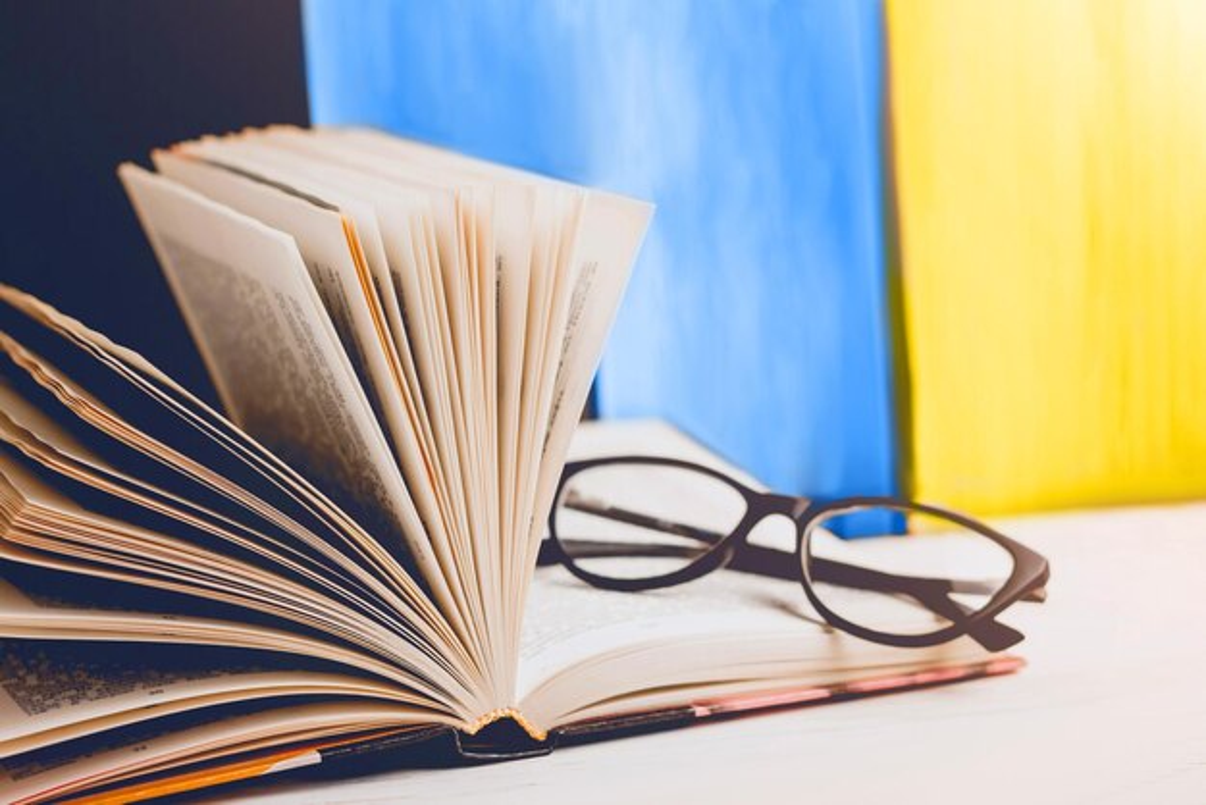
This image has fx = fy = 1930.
A straight line from the black eyeglass frame at [806, 522] to the eyeglasses at [825, 557] would be 1.2 cm long.
The black eyeglass frame at [806, 522] appears at a camera distance of 50.4 cm.
End to end, the black eyeglass frame at [806, 522] spans about 13.0 cm.
A ruler laid along the eyeglasses would read about 13.7 cm.
From the viewpoint of this photo, the eyeglasses is 50.9 cm away.
